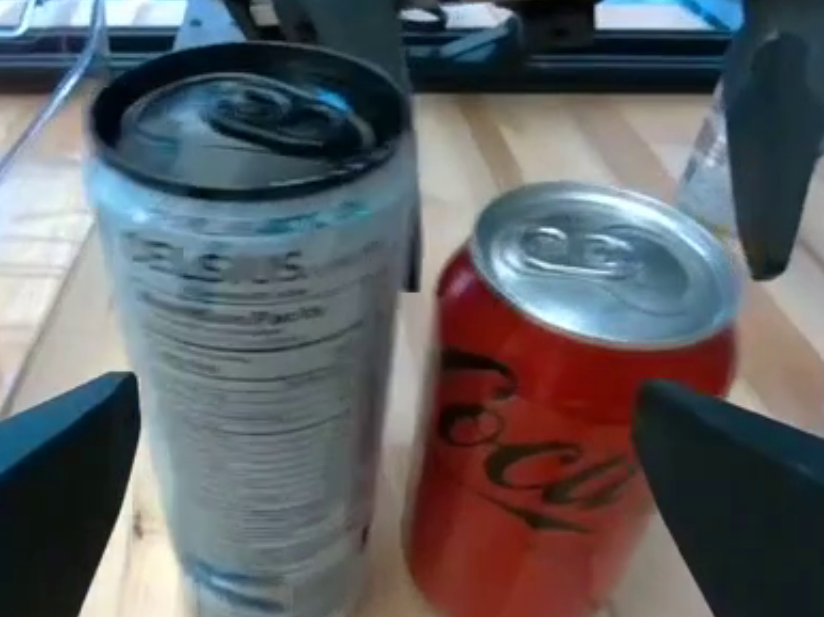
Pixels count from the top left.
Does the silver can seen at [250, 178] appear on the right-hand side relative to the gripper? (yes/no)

no

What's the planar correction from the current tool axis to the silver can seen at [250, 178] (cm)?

You'd move 2.2 cm to the left and 3.5 cm up.

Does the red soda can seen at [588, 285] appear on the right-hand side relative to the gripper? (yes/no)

yes

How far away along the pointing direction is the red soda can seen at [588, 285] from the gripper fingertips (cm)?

Something like 2.8 cm.

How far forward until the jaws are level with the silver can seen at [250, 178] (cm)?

Close to 0.9 cm.

